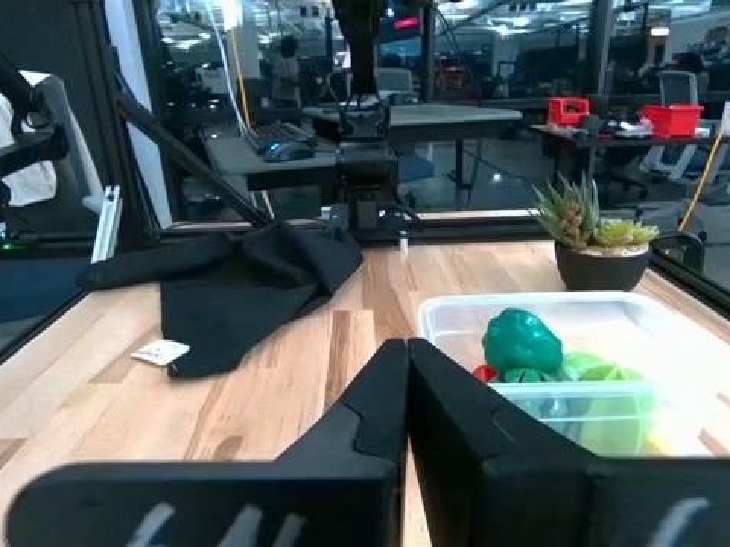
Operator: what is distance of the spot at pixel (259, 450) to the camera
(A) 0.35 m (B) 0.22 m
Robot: A
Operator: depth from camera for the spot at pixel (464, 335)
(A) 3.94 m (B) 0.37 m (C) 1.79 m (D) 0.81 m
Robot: B
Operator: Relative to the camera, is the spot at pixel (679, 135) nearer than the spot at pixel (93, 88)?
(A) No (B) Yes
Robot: A
